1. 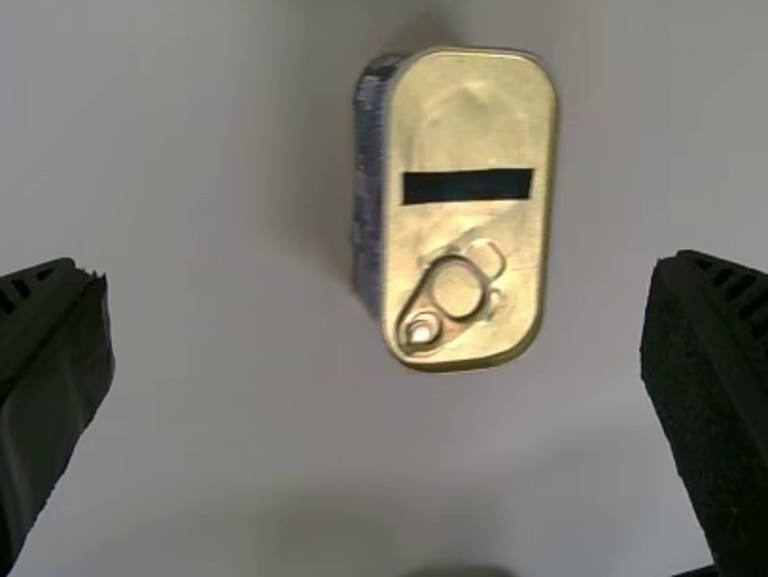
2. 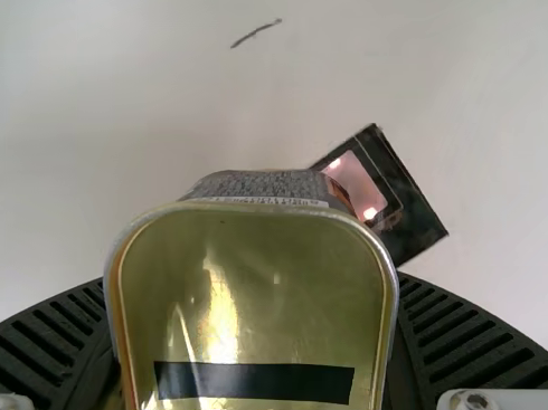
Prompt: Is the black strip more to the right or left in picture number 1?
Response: right

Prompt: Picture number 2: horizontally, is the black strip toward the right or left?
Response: left

